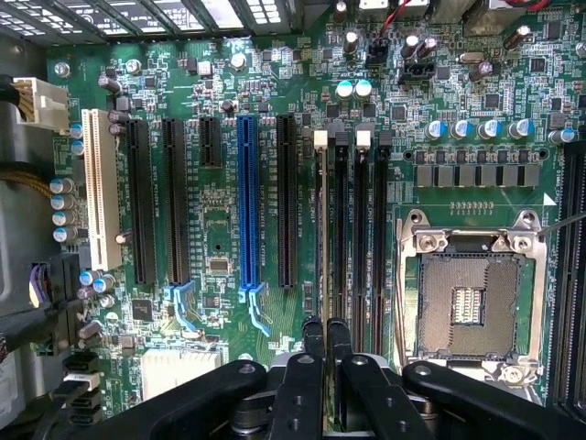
What's the distance from my viewpoint to the spot at pixel (358,203) (meters)? Tell me briefly.

That's 0.190 m.

What distance is the spot at pixel (472,132) from the camera at (meters)? Tell me briefly.

That's 0.183 m.

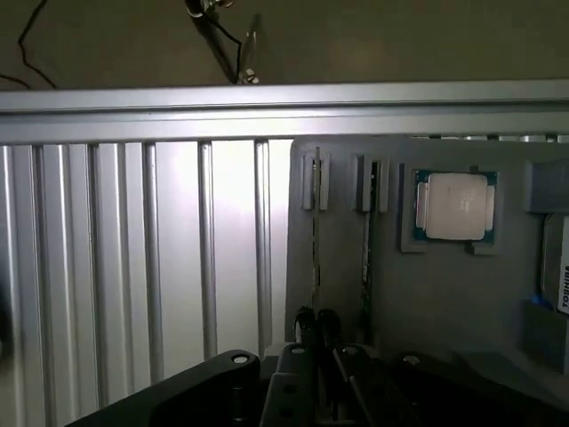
What's the distance from my viewpoint to the spot at pixel (359,259) (meters)? Tell me briefly.

That's 0.227 m.

What distance is the spot at pixel (541,209) from the camera at (meters)? Tell me briefly.

That's 0.216 m.

